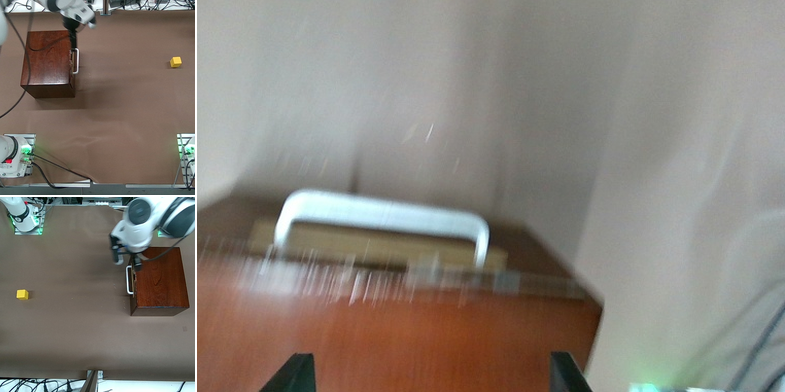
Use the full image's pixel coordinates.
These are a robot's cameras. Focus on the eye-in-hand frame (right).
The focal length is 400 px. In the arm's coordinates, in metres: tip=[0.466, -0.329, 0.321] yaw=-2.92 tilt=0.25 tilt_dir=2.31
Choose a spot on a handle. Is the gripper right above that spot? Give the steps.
Handle: pixel (383, 218)
Spot straight below the gripper: (418, 227)
Error right in the image ≈ -0.028 m
Error up in the image ≈ 0.009 m
Image right, in the arm's axes = (cos(yaw), sin(yaw)) = (cos(-2.92), sin(-2.92)) = (-0.976, -0.220)
Image up, in the arm's axes = (-sin(yaw), cos(yaw)) = (0.220, -0.976)
Move = error right * image right + error up * image up = -0.028 * (-0.976, -0.220) + 0.009 * (0.220, -0.976) = (0.029, -0.003) m
Goal = tip + move = (0.466, -0.329) + (0.029, -0.003) = (0.495, -0.332) m
Length of the move = sqrt(0.029^2 + (-0.003)^2) = 0.029 m
Lined up (within 0.02 m)? 0.029 >= 0.02, so no
